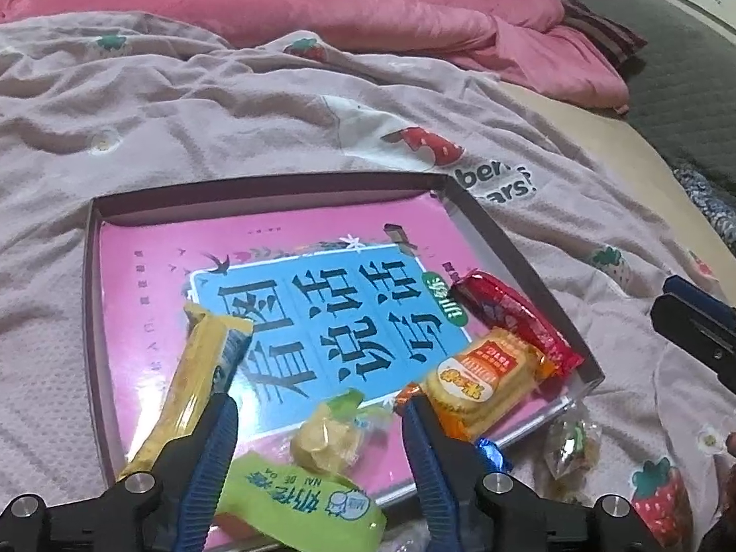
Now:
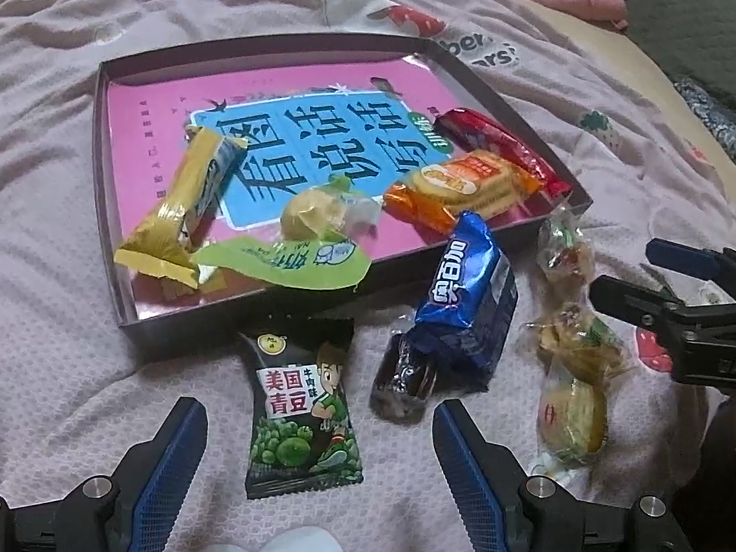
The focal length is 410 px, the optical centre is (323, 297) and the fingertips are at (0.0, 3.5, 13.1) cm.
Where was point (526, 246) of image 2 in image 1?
[534, 435]
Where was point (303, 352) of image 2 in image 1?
out of view
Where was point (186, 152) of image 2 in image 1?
[187, 348]
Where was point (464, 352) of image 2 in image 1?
out of view
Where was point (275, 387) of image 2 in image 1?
out of view
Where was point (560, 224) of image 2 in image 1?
[573, 426]
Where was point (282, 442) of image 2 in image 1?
out of view
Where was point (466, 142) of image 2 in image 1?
[482, 312]
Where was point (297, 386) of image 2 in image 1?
out of view
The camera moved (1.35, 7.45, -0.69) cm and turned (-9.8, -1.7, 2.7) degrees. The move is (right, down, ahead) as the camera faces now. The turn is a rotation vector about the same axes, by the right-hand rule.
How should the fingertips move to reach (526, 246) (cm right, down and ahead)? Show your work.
Same point in image 1: (534, 435)
Lens distortion: too large to triangulate
Estimated depth ≈ 24.2 cm
Right of the camera ≈ 13.2 cm
Down from the camera ≈ -3.4 cm
Offset = (right, down, depth) - fingertips = (13.2, -3.4, 24.2) - (0.0, 3.5, 13.1) = (13.2, -6.9, 11.1) cm
Is that point where the fingertips would close? no
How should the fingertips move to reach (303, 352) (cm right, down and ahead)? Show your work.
Same point in image 1: out of view, so can't triangulate
Estimated depth ≈ 16.6 cm
Right of the camera = (x - centre x) × depth / focal length = (303 - 323) × 16.6 / 410 = -0.8 cm
Down from the camera = (y - centre y) × depth / focal length = (352 - 297) × 16.6 / 410 = 2.2 cm
Offset = (right, down, depth) - fingertips = (-0.8, 2.2, 16.6) - (0.0, 3.5, 13.1) = (-0.8, -1.3, 3.5) cm
Is that point where the fingertips would close? no
